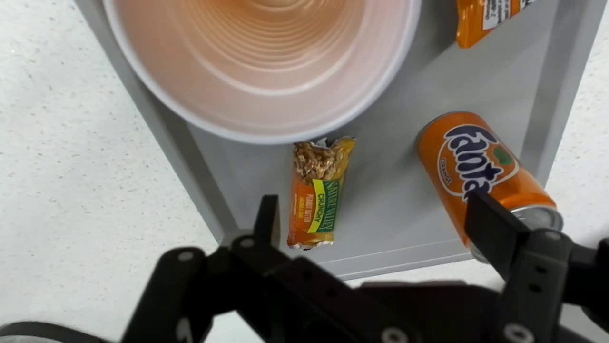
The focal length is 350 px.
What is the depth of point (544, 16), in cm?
23.0
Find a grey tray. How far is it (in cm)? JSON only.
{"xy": [508, 80], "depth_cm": 25.8}
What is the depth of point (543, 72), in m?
0.255
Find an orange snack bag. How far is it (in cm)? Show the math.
Position in the image: (320, 161)
Opposite edges: (291, 190), (340, 194)
Apparent size = √((340 − 291)² + (194 − 190)²) = 49 px
Real size ≈ 4.0 cm
Distance from the camera = focal length × real size ÷ apparent size = 350 × 4.0 ÷ 49 = 28.6 cm
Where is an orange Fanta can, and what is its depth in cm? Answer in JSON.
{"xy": [470, 163], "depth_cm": 22.7}
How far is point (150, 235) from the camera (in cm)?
34.5
